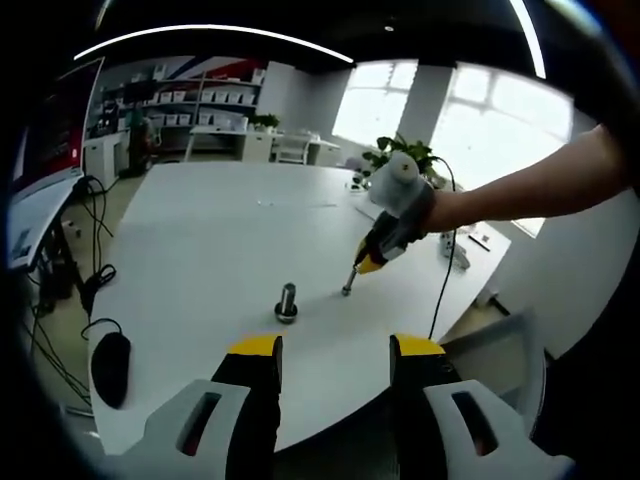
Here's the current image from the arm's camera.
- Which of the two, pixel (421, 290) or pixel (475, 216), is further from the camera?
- Pixel (421, 290)
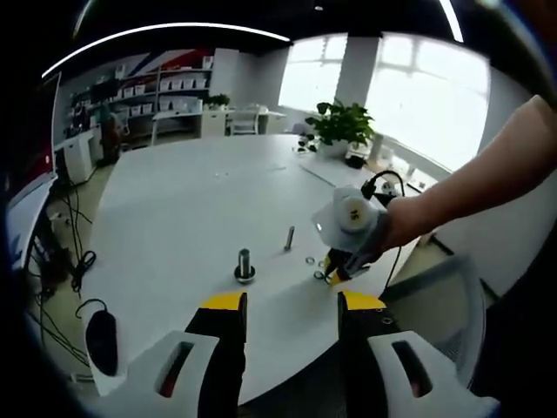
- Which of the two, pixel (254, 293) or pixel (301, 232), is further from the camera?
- Pixel (301, 232)
